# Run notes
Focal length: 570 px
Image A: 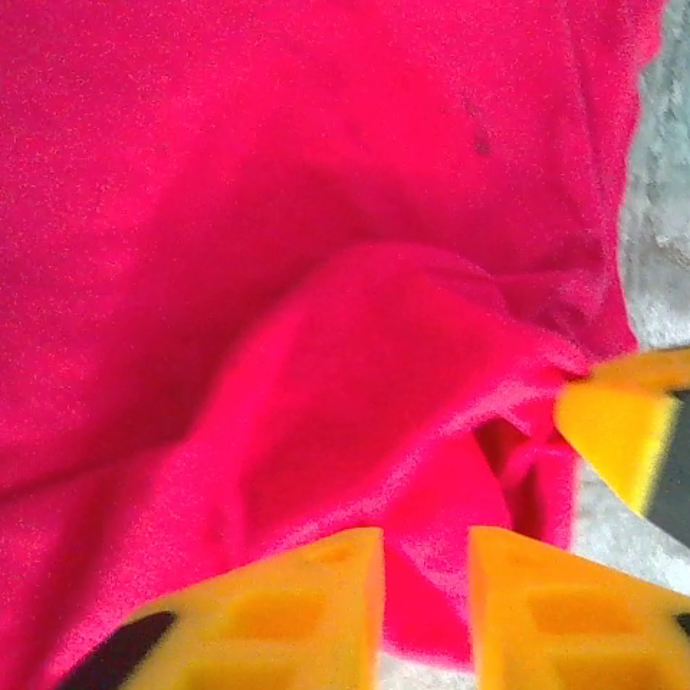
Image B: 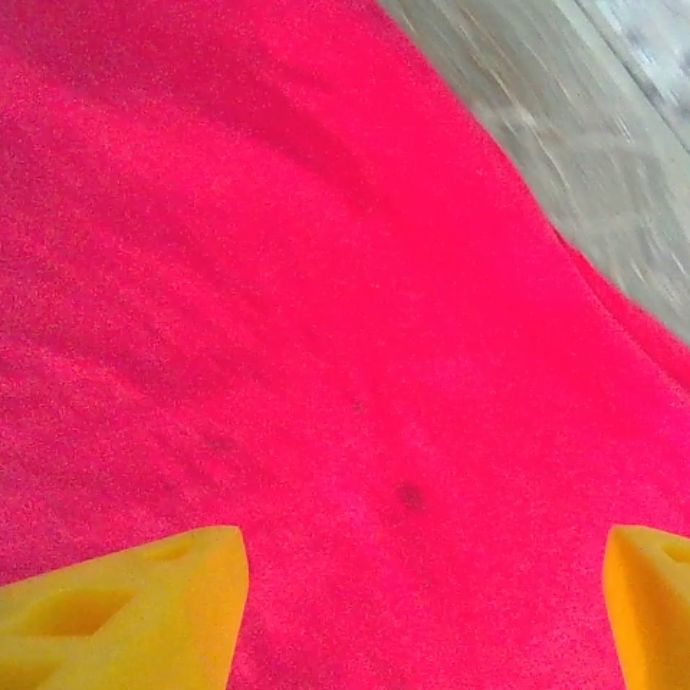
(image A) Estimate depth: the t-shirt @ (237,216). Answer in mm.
Estimated at 155 millimeters.
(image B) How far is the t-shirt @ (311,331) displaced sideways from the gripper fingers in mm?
Around 40 millimeters to the left.
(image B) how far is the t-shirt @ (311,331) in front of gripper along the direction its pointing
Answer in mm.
Roughly 113 millimeters ahead of the tips.
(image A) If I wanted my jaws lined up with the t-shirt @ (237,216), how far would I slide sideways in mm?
52 millimeters to the left or so.
